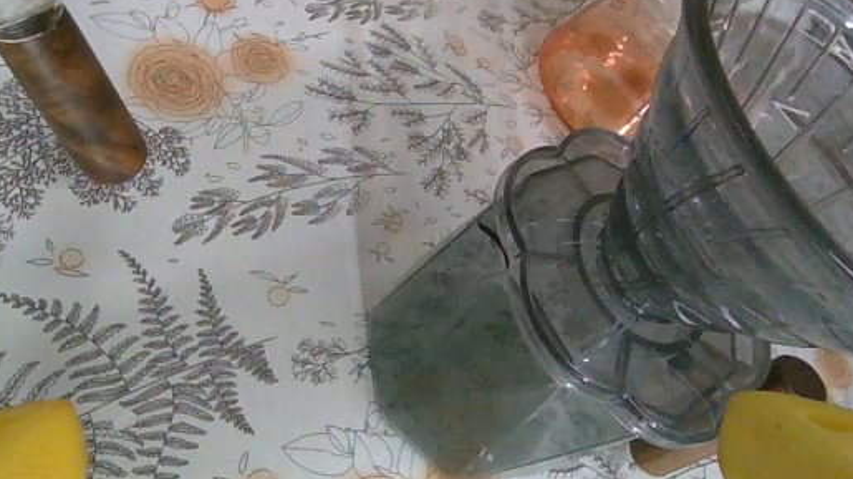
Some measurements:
required gripper move to reach the wooden handle: left 4 in; up 1 in; forward 4 in
fingertips to the dripper: 3 in
